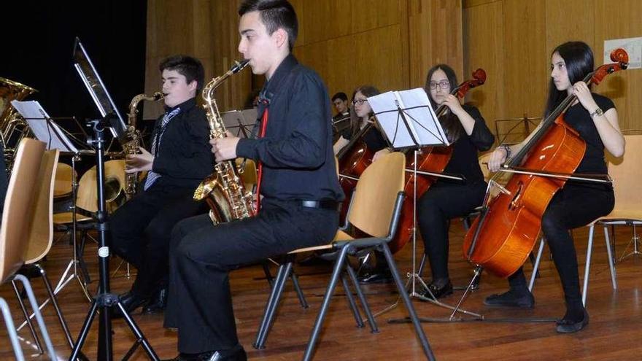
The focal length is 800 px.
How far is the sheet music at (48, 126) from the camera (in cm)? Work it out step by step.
Edges: (11, 102), (78, 151)
Physical size: about 42.9 cm
Apparent size = sqrt((78 - 11)^2 + (151 - 102)^2) = 83 px
Distance = focal length * physical size / apparent size = 800 * 42.9 / 83 = 413.5 cm
